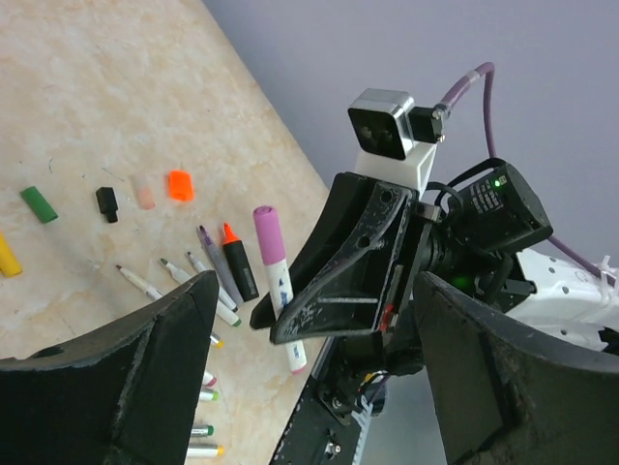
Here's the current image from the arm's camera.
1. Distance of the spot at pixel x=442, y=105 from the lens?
Approximately 9.7 inches.
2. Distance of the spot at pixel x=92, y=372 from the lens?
Approximately 2.6 inches.
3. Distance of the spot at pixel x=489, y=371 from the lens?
Approximately 3.2 inches.
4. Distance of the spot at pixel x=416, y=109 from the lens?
Approximately 9.5 inches.
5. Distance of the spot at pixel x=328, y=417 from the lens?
Approximately 19.0 inches.
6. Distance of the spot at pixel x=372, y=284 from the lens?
Approximately 9.9 inches.
